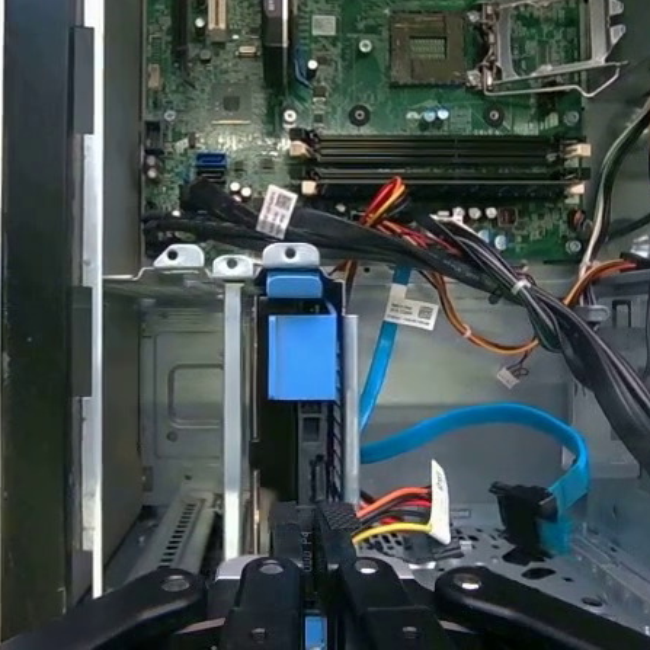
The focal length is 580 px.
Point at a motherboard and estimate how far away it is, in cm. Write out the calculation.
Position in the image: (319, 74)
Opposite edges: (146, 106), (582, 106)
Size in the image = 582 - 146 = 436 px
True size ≈ 24.5 cm
Distance from the camera = focal length · true size / size in the image = 580 · 24.5 / 436 = 32.6 cm
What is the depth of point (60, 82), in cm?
16.3
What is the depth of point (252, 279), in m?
0.181
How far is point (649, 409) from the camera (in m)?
0.222
